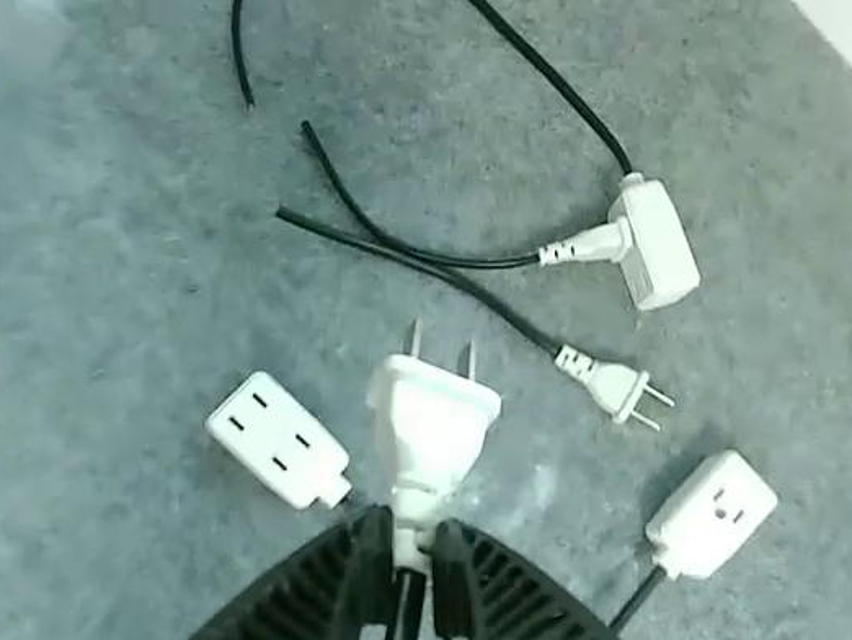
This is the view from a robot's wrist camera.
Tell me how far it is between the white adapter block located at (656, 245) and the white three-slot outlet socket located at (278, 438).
0.171 meters

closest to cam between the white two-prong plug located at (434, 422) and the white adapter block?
the white two-prong plug

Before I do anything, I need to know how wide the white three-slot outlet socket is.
0.030 meters

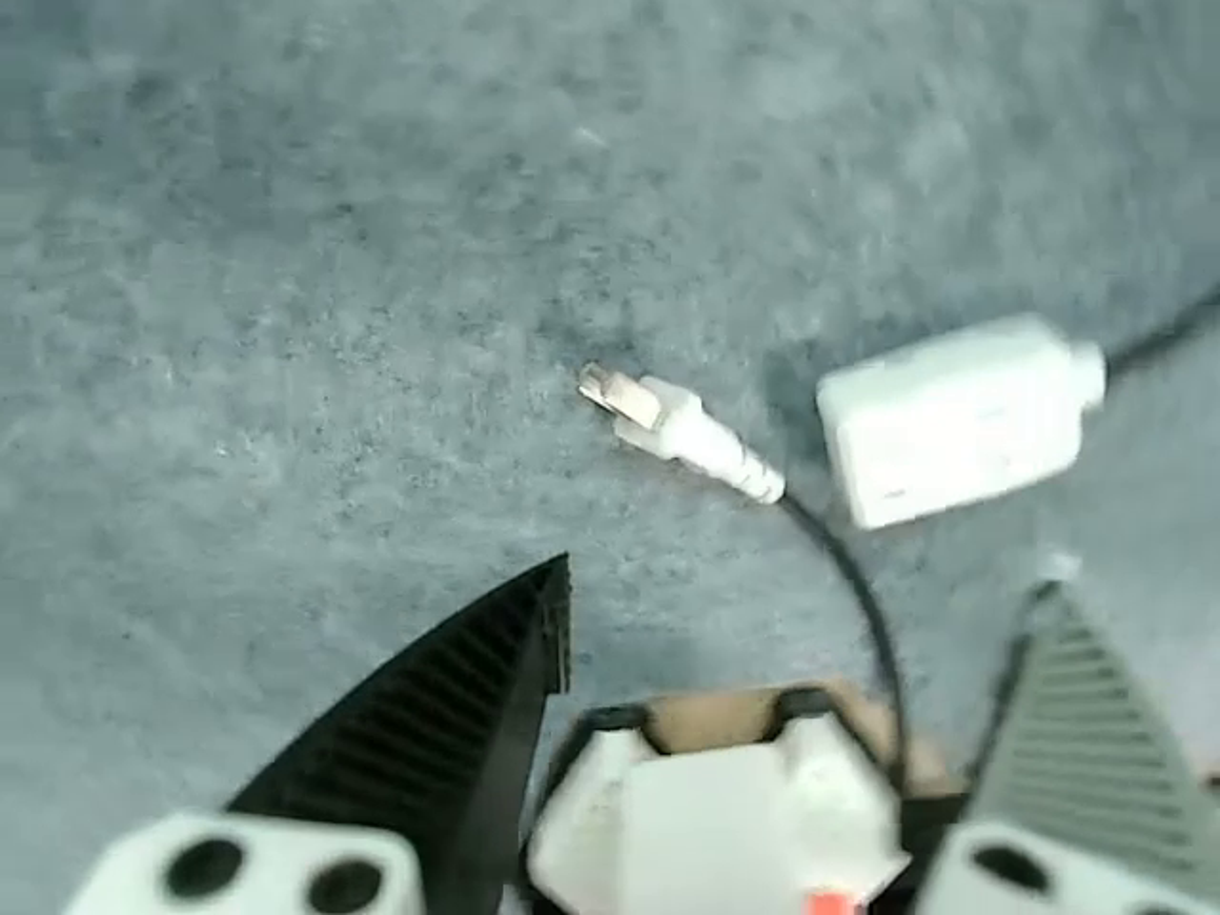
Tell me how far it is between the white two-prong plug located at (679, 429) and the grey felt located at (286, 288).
0.085 meters

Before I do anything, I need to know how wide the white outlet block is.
0.035 meters

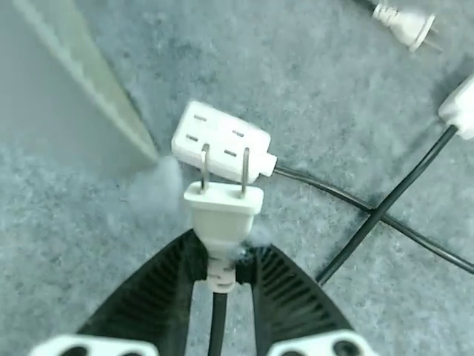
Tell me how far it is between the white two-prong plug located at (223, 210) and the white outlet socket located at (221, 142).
0.081 meters

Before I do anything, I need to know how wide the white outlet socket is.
0.032 meters

